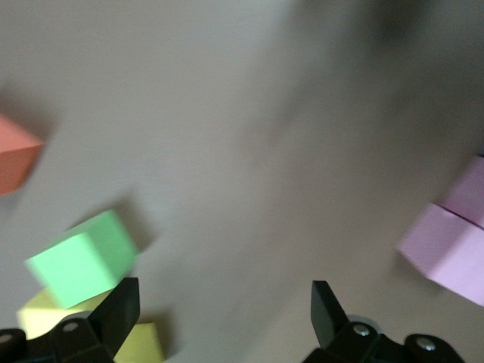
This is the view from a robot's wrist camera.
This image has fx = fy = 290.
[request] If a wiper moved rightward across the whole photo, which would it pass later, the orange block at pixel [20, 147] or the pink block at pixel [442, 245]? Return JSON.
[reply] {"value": "the pink block"}
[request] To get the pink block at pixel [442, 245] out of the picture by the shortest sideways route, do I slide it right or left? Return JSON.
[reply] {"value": "right"}
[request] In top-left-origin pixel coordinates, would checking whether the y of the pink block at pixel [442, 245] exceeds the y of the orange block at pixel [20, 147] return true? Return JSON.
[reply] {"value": "yes"}
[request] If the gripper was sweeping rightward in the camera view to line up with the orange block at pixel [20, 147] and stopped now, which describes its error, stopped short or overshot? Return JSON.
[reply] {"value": "overshot"}
